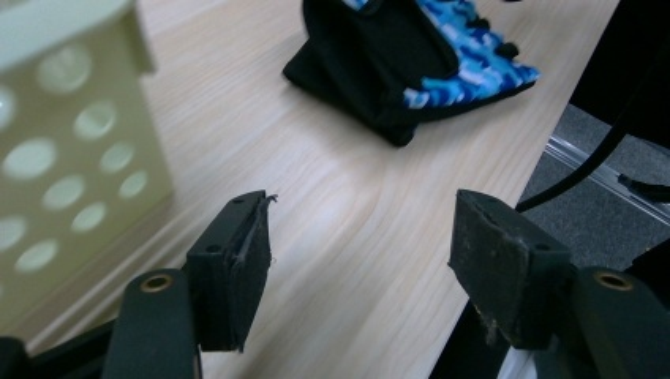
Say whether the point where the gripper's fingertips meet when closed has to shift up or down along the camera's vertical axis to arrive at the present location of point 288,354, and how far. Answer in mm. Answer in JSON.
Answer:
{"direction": "down", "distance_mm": 46}

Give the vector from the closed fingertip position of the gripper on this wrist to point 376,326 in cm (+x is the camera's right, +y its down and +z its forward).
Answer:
(0.5, 4.1, 0.7)

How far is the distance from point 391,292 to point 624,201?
1.322 m

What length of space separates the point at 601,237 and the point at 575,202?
11.9 centimetres

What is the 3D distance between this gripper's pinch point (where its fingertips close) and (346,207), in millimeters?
29

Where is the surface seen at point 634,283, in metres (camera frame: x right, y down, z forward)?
(0.053, 0.017, 0.060)

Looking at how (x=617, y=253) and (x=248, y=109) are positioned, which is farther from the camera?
(x=617, y=253)

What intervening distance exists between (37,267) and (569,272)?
0.130 m

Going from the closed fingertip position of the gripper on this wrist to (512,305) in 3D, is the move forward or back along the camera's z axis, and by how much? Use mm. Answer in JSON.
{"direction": "back", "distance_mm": 44}

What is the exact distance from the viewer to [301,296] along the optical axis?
0.397 feet

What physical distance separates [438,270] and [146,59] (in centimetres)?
12.0

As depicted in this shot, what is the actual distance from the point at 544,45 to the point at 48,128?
10.74 inches

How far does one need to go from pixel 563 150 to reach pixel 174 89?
4.235 ft

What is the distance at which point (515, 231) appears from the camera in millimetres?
72

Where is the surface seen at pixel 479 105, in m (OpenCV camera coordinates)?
(0.075, -0.044, 0.179)

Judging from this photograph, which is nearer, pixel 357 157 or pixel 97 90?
pixel 97 90

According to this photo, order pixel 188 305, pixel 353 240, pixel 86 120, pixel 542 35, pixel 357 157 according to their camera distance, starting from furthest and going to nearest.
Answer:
1. pixel 542 35
2. pixel 357 157
3. pixel 353 240
4. pixel 86 120
5. pixel 188 305

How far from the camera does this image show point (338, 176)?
15.0 cm

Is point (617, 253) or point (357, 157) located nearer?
point (357, 157)

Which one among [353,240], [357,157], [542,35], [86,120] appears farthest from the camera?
[542,35]

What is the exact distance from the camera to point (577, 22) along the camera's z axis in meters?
0.256

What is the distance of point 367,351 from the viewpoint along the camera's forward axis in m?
0.116

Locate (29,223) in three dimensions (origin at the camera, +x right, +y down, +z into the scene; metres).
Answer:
(-0.075, 0.008, 0.083)

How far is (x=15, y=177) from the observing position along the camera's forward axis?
7.3 cm

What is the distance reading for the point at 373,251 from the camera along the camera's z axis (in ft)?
0.441

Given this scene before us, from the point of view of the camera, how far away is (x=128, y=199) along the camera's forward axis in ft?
0.362

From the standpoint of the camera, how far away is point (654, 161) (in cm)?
116.3
